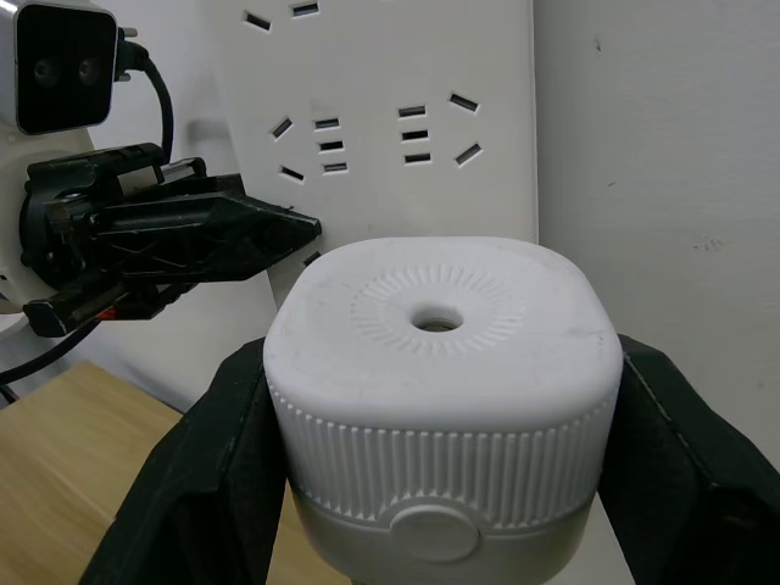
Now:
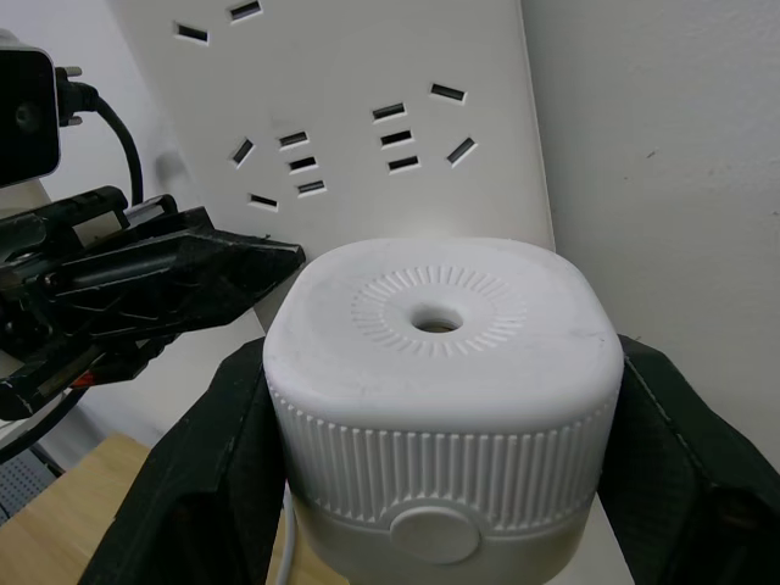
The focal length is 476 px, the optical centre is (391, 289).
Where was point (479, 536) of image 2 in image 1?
on the gripper
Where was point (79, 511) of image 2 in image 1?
[45, 431]
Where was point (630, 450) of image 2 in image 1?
on the gripper
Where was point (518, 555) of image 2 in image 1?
on the gripper
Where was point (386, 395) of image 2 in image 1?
moved
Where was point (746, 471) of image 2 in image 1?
on the gripper
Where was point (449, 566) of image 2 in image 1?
on the gripper
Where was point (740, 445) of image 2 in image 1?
on the gripper
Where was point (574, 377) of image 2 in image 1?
on the gripper
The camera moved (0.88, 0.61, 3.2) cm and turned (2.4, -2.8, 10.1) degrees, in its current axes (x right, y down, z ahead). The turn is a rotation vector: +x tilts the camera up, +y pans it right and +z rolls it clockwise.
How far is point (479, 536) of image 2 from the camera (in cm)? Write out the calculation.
In image 1: it moves with the camera, so can't triangulate
Depth by eye ≈ 6.9 cm
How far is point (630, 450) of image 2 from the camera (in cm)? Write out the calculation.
In image 1: it moves with the camera, so can't triangulate
Depth by eye ≈ 7.3 cm
